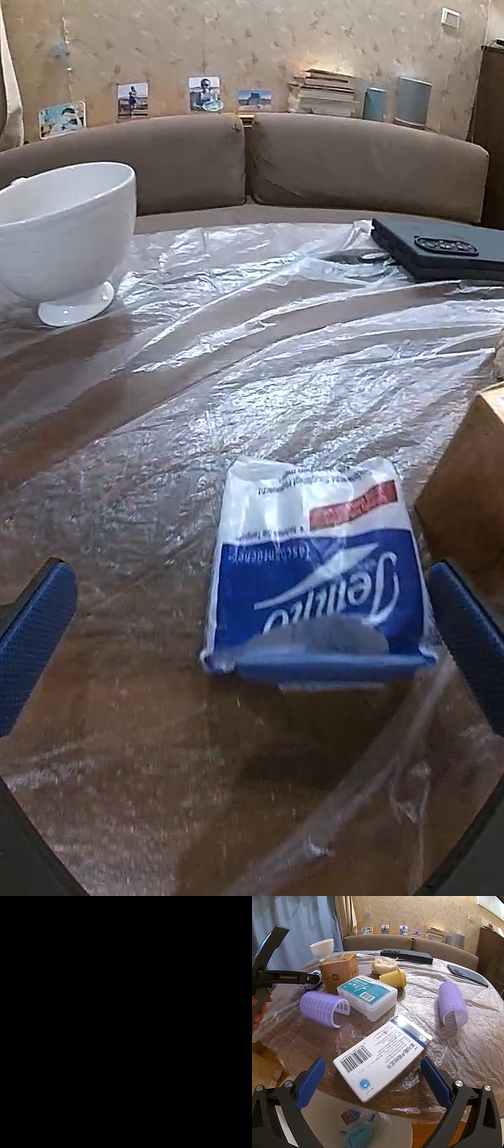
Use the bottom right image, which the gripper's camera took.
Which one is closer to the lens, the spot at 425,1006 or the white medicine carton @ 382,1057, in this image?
The white medicine carton @ 382,1057.

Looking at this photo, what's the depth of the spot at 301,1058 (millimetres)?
Roughly 124 mm.

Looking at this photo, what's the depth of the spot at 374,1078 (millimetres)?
Roughly 95 mm.

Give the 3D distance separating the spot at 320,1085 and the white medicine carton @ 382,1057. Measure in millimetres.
Roughly 74 mm.

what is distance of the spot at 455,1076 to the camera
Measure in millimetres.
Roughly 104 mm.

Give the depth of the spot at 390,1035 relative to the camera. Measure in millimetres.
Roughly 124 mm.

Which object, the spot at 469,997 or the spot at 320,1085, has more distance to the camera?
The spot at 469,997.

